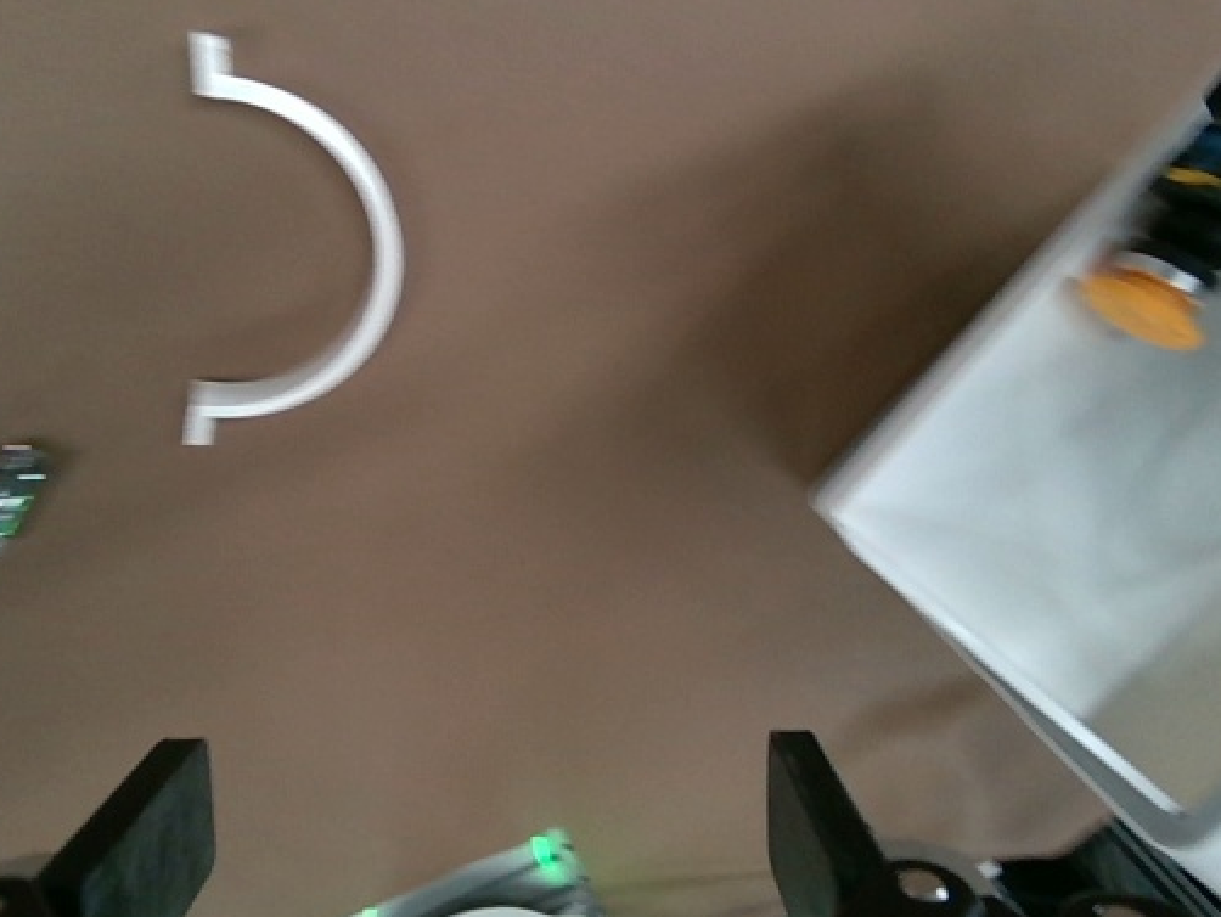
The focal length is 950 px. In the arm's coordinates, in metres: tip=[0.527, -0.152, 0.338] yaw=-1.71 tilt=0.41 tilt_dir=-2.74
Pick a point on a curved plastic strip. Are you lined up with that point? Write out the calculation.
Curved plastic strip: pixel (215, 400)
Where the gripper would land: (381, 252)
Gap right in the picture ≈ -0.088 m
Gap up in the picture ≈ -0.068 m
Picture right, in the arm's axes = (cos(yaw), sin(yaw)) = (cos(-1.71), sin(-1.71)) = (-0.139, -0.990)
Picture up, in the arm's axes = (-sin(yaw), cos(yaw)) = (0.990, -0.139)
Move = gap right · picture right + gap up · picture up = -0.088 · (-0.139, -0.990) + (-0.068) · (0.990, -0.139) = (-0.055, 0.097) m
Target = tip + move = (0.527, -0.152) + (-0.055, 0.097) = (0.472, -0.055) m
Length of the move = √((-0.055)² + 0.097²) = 0.112 m
Lined up (within 0.02 m)? 0.112 ≥ 0.02, so no
